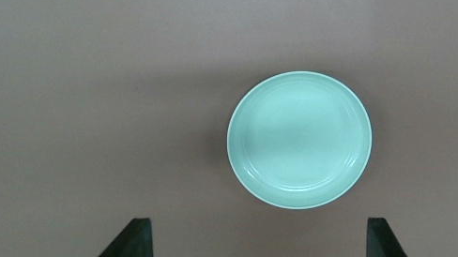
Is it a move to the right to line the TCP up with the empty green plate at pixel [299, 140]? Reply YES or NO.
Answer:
YES
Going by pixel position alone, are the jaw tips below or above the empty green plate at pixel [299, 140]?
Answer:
below
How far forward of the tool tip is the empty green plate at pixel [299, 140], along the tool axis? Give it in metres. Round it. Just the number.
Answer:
0.35
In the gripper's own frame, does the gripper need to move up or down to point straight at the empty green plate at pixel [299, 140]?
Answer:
down
